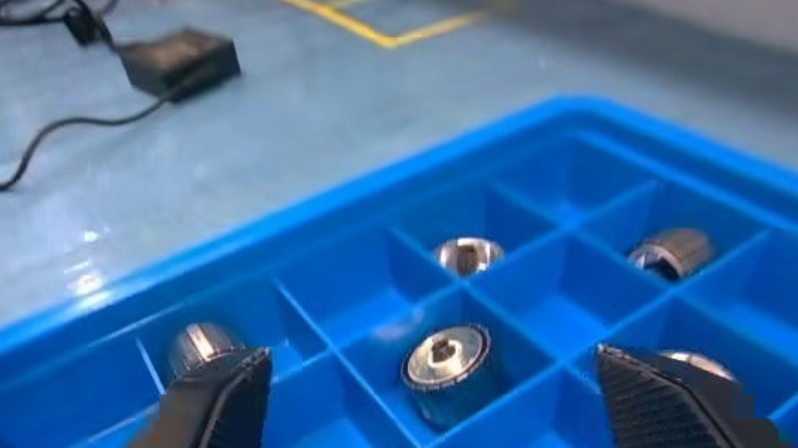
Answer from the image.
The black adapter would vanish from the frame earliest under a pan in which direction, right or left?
Right
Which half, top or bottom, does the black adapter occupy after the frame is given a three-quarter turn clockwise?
Bottom
